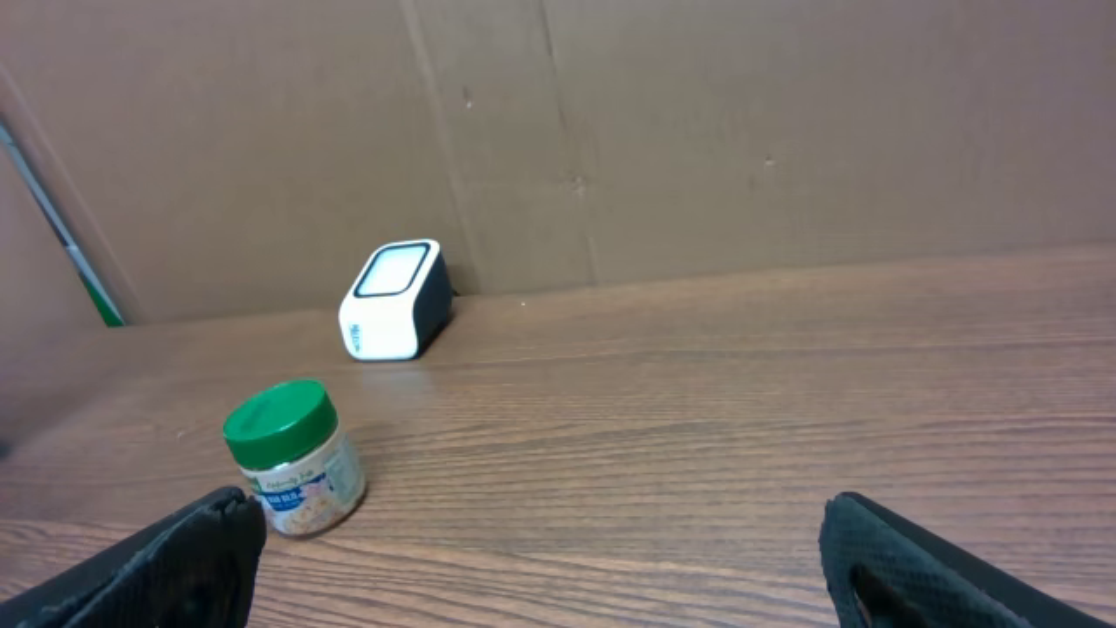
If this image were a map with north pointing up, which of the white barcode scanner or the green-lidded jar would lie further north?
the white barcode scanner
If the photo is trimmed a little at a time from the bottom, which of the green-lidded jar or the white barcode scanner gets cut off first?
the green-lidded jar
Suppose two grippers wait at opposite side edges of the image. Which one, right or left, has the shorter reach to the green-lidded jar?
left
